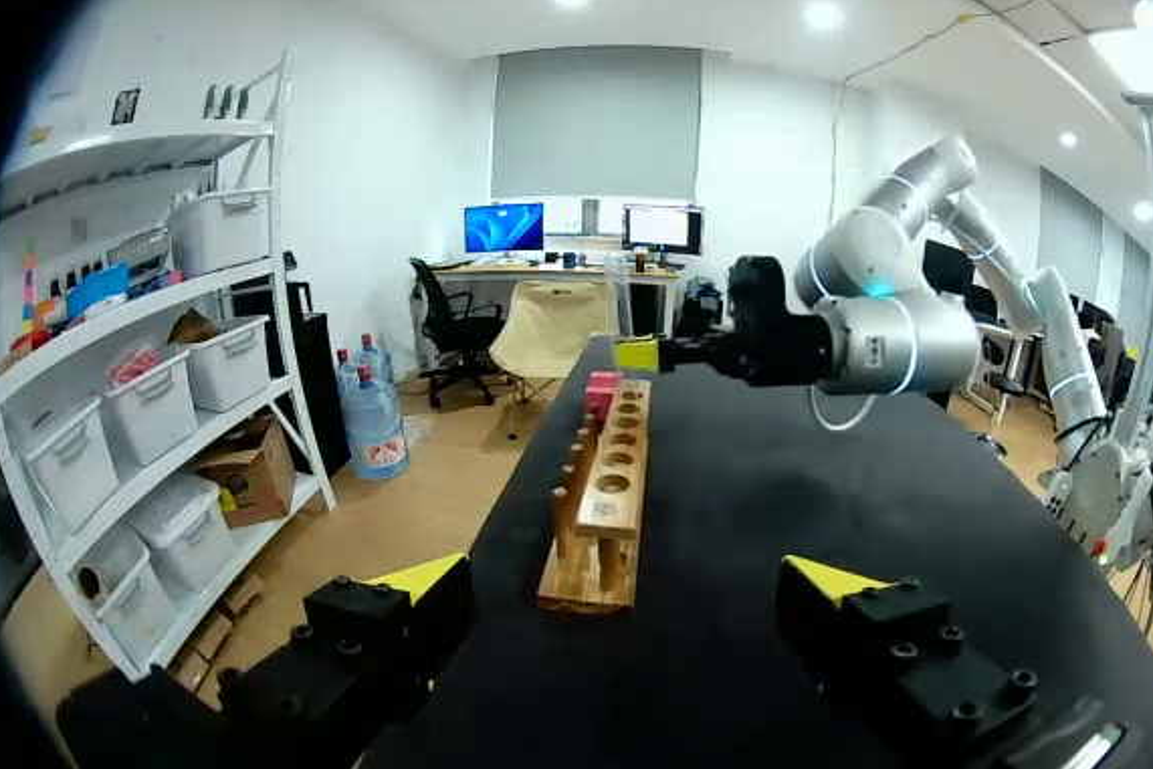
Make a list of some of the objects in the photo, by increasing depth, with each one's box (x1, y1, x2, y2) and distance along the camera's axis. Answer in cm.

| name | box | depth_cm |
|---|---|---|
| wooden test tube rack | [537, 379, 650, 614] | 26.0 |
| large blue water bottle | [341, 365, 408, 480] | 152.5 |
| beige chair | [489, 281, 616, 440] | 206.8 |
| black office chair | [410, 258, 505, 410] | 215.4 |
| wooden desk | [434, 262, 680, 337] | 239.5 |
| gray window blind | [491, 46, 701, 200] | 261.8 |
| computer monitor | [622, 206, 703, 254] | 264.6 |
| computer monitor | [464, 204, 543, 254] | 278.4 |

